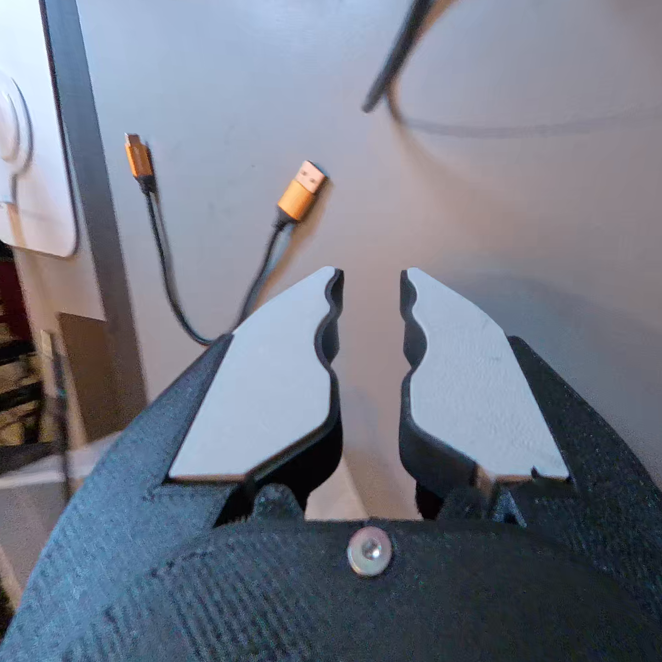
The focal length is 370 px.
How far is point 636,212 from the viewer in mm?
123

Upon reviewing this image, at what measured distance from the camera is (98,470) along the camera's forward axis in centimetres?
7.1

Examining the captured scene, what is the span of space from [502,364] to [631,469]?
30 mm

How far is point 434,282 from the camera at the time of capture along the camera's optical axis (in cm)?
11.3

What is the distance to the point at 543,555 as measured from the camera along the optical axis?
0.163 feet

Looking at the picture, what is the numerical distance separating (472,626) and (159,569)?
0.040 metres

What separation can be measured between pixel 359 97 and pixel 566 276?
12.8 cm

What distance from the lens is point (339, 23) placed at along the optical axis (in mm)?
165

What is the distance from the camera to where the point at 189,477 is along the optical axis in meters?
0.068

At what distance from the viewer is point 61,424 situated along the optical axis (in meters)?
0.199

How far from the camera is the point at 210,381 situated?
0.086 meters

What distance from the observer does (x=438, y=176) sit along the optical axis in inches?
6.31

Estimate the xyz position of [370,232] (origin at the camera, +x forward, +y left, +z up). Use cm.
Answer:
(18.8, -2.2, 5.2)

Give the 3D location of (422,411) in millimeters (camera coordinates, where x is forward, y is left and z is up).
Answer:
(75, -19, -16)

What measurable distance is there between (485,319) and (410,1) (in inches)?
5.85

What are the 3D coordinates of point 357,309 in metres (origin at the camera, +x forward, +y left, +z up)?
(0.206, -0.017, 0.014)

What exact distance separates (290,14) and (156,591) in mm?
231
